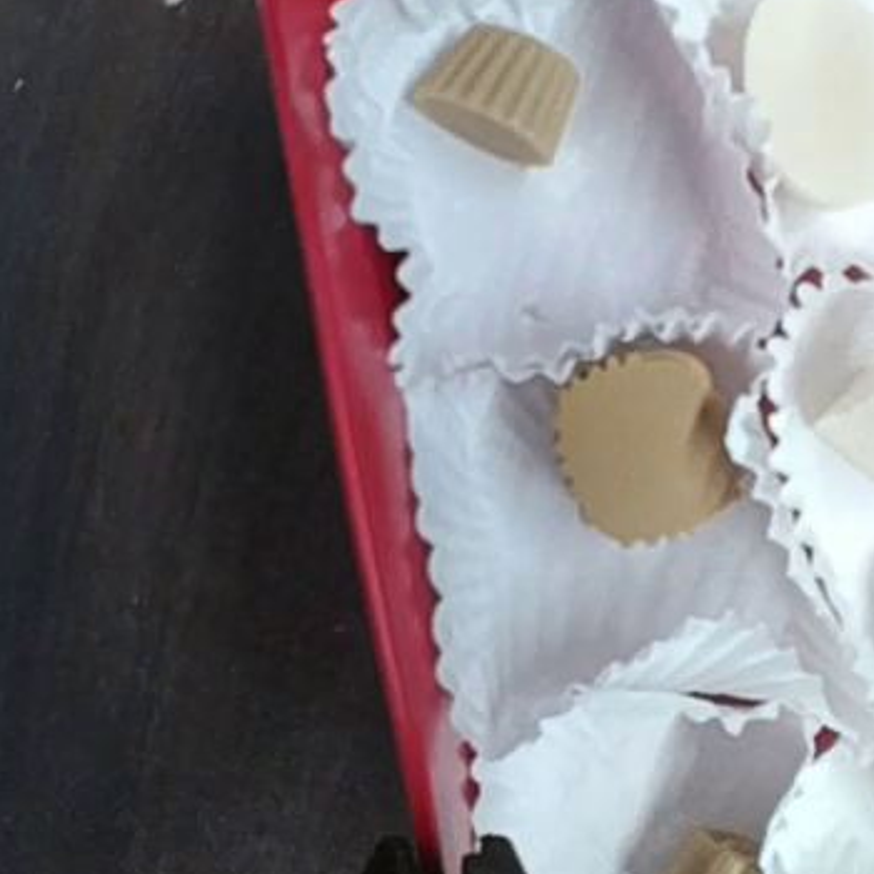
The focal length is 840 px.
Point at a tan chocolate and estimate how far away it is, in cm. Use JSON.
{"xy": [500, 88], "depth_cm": 11.9}
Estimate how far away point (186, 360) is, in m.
0.156
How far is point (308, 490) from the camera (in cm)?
15.2
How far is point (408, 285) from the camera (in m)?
0.119
